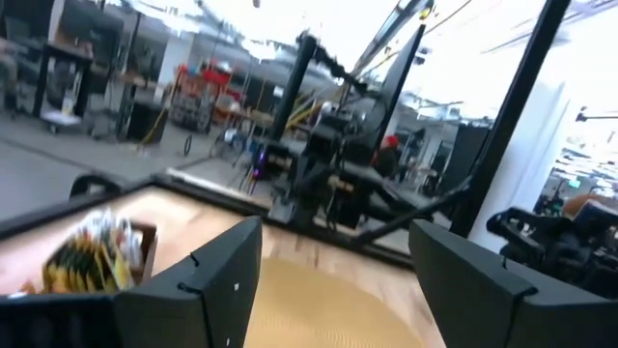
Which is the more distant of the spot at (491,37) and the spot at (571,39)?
spot at (491,37)
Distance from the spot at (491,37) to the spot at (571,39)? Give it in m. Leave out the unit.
0.84
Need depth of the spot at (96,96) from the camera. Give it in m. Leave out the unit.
3.70
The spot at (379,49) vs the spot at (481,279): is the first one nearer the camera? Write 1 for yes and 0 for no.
0
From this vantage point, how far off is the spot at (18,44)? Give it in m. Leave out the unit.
3.11
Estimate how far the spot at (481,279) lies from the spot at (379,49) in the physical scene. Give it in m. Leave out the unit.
3.65
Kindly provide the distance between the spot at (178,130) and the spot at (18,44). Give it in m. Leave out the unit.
1.69
